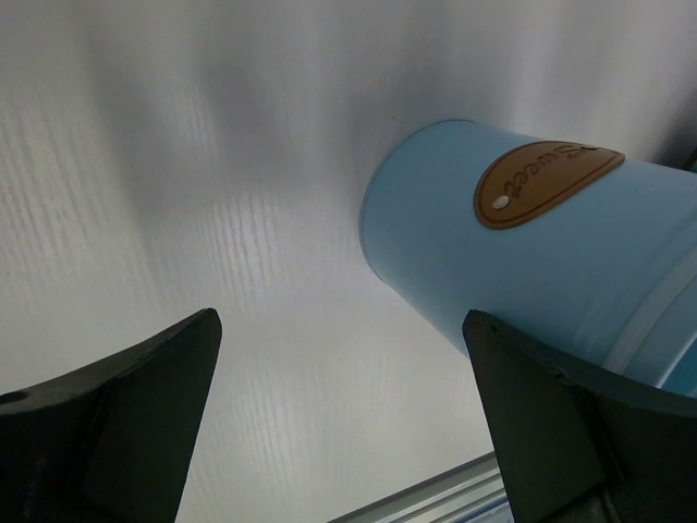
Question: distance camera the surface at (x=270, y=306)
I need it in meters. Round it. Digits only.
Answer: 0.23

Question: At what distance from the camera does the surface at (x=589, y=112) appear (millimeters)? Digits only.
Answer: 265

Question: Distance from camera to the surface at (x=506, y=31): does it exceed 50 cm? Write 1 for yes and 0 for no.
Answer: 0

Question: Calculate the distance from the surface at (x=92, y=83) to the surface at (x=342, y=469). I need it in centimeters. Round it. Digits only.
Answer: 28

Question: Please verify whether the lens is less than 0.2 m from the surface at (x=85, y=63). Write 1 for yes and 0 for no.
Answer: 1

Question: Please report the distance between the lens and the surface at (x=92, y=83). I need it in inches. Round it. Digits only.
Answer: 6

